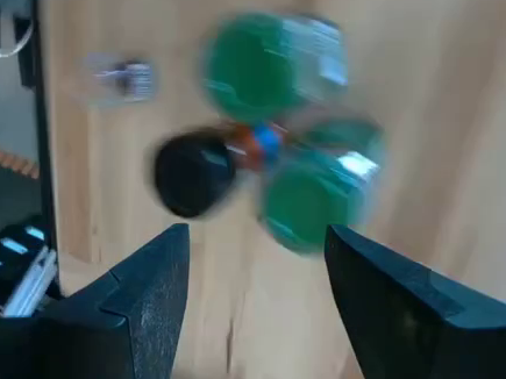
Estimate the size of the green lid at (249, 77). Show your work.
Actual span ≈ 4.4 cm
Edges: (237, 17), (259, 120)
Apparent span = √((259 − 237)² + (120 − 17)²) = 105 px
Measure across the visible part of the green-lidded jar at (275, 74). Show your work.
Actual span ≈ 4.1 cm
Edges: (275, 14), (275, 116)
Apparent span = 116 − 14 = 102 px
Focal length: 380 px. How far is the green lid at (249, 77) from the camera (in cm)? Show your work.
Distance from the camera = focal length × actual span ÷ apparent span = 380 × 4.4 ÷ 105 = 15.9 cm
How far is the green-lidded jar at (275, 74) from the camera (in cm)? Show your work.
Distance from the camera = focal length × actual span ÷ apparent span = 380 × 4.1 ÷ 102 = 15.3 cm
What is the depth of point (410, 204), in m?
0.241
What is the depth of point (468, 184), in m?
0.223
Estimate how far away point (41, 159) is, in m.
0.393
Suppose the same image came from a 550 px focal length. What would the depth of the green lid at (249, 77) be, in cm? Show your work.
Distance from the camera = focal length × actual span ÷ apparent span = 550 × 4.4 ÷ 105 = 23.0 cm
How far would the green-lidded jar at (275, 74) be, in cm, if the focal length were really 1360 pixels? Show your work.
Distance from the camera = focal length × actual span ÷ apparent span = 1360 × 4.1 ÷ 102 = 54.7 cm
